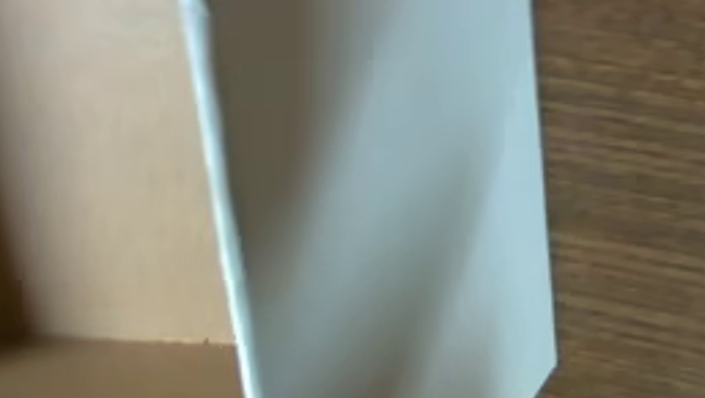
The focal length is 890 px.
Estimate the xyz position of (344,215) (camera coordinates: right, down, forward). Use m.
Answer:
(0.000, 0.002, 0.107)

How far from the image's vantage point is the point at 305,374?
0.327 ft

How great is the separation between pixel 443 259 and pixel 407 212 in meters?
0.014

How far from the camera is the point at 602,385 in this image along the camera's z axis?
0.178 metres

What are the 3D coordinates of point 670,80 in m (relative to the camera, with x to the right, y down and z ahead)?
(0.059, -0.022, 0.159)

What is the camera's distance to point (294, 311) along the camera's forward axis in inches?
3.85

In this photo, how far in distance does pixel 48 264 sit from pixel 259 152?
0.516 ft

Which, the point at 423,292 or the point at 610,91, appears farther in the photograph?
the point at 610,91

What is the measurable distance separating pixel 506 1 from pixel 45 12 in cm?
11.3

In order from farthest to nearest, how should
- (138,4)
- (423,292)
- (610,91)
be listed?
(138,4) → (610,91) → (423,292)

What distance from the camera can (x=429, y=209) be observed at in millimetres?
127

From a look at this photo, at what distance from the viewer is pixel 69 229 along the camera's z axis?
0.757 ft

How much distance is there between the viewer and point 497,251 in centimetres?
15.1

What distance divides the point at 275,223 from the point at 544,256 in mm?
92

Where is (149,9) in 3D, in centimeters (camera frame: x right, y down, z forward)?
(-4.2, -4.0, 20.7)

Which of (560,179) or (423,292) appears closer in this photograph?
(423,292)

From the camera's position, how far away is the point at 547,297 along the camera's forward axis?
0.579 feet

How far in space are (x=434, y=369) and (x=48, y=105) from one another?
0.134 meters

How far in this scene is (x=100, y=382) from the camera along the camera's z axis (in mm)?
204

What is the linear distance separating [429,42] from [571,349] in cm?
8.2

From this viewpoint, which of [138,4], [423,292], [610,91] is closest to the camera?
[423,292]

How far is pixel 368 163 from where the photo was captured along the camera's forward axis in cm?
11.2
